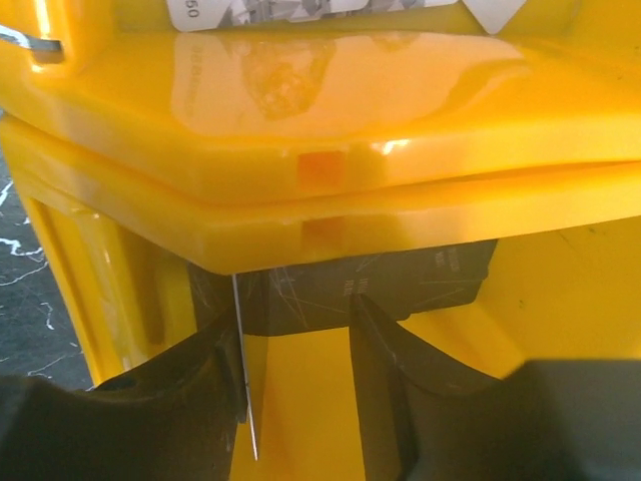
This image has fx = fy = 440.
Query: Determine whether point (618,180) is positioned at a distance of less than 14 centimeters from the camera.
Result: Yep
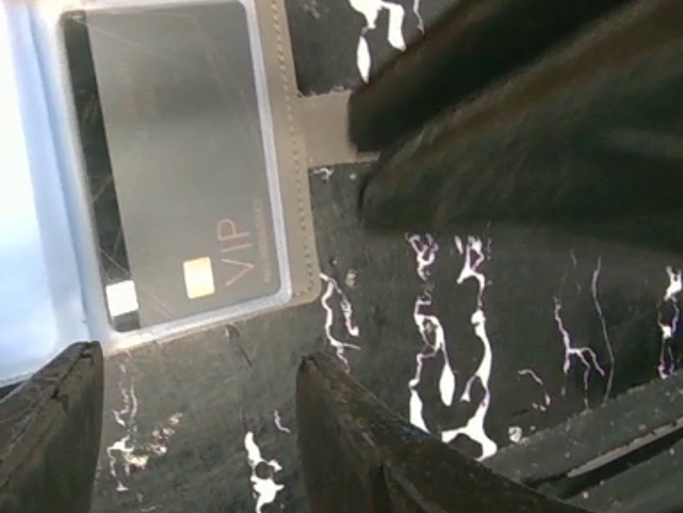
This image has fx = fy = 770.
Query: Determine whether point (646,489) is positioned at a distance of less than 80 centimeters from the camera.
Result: Yep
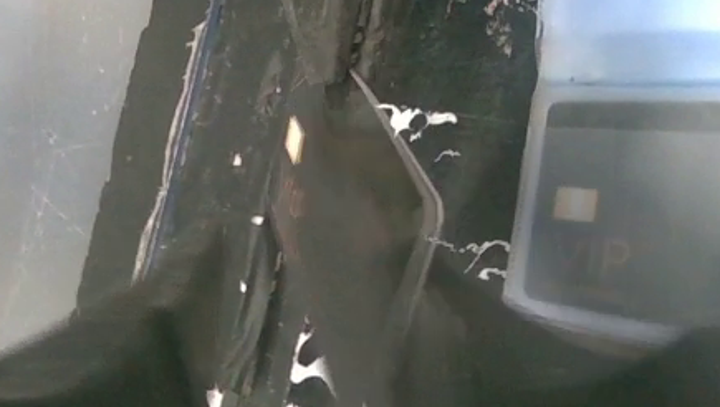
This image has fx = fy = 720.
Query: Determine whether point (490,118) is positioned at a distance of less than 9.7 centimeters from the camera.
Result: Nope
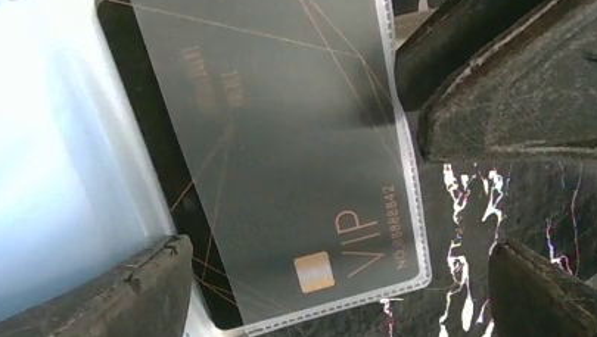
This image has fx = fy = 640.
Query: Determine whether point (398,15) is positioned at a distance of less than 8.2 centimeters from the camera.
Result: Nope
